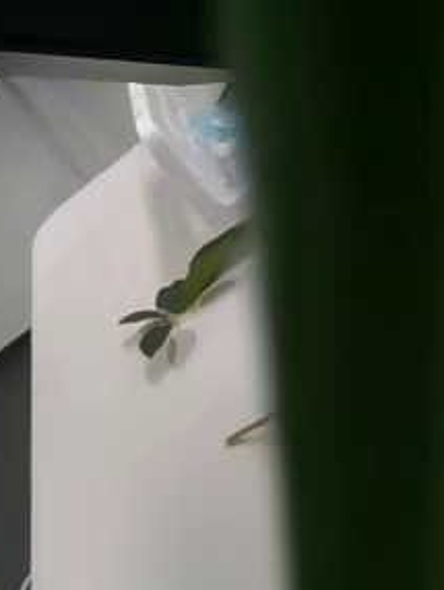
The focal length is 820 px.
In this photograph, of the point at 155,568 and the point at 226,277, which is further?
the point at 226,277

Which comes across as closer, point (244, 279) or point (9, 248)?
point (244, 279)

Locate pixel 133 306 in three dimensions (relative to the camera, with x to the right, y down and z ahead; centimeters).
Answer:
(-7.8, 1.1, 70.8)

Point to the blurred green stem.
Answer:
(389, 308)

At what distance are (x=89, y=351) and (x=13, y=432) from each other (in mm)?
1732

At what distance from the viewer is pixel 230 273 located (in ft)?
2.129

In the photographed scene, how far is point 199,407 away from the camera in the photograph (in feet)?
1.782

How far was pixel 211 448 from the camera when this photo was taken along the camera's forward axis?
0.505 m

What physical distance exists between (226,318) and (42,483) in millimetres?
184

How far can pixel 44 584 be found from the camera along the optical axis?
50.8 cm

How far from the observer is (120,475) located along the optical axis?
0.543 m

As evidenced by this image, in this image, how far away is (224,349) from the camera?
0.575m

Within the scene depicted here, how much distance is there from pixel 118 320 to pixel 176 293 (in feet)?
0.236

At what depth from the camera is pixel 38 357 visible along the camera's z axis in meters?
0.753

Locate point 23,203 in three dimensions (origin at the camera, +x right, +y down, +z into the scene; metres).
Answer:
(-0.599, -0.275, 2.455)

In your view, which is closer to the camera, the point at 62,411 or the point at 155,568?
the point at 155,568

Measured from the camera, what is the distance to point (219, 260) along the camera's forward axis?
661 millimetres

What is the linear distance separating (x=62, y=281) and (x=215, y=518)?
444 millimetres
